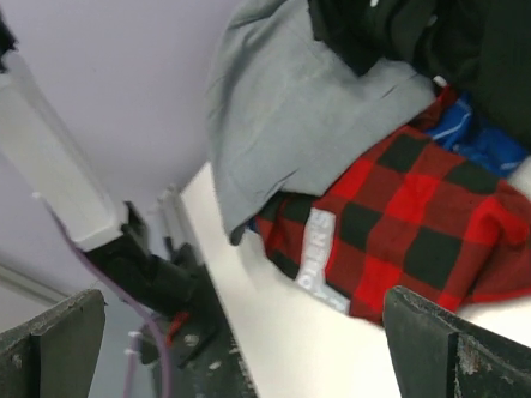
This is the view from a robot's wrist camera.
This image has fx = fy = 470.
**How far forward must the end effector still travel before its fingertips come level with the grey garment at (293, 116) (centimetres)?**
32.6cm

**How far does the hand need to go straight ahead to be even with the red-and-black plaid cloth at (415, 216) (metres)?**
0.154m

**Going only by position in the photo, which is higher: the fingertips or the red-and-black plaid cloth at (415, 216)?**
The red-and-black plaid cloth at (415, 216)

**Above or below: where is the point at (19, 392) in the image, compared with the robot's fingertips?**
Below

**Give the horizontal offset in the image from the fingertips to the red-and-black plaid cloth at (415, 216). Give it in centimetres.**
Right 12.6cm

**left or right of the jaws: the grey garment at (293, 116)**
Right

